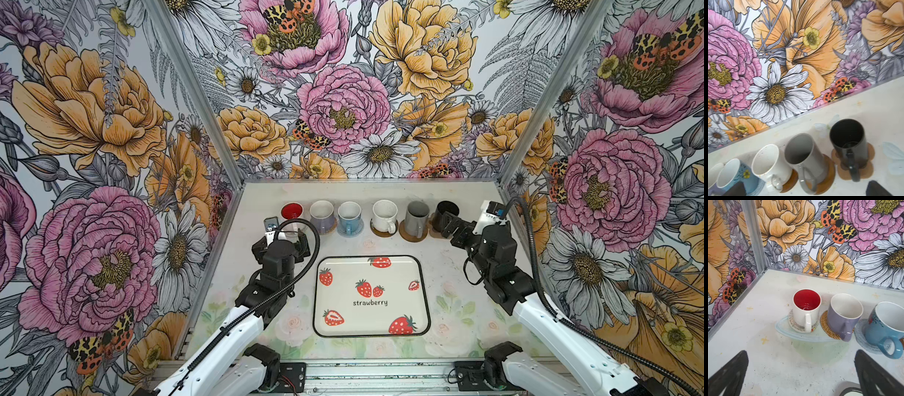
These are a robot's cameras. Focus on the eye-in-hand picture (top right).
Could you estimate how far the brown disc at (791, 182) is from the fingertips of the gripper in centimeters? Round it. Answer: 32
